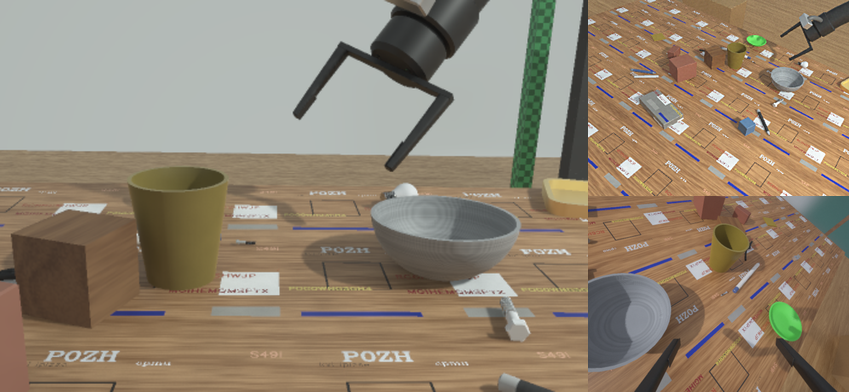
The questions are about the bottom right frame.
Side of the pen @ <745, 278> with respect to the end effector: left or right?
Pretty sure it's right.
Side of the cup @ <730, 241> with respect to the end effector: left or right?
Pretty sure it's right.
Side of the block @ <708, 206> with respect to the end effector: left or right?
Pretty sure it's left.
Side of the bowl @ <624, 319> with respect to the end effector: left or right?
Pretty sure it's left.
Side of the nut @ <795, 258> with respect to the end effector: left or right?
Pretty sure it's right.
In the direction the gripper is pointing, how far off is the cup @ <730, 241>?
160 mm more.
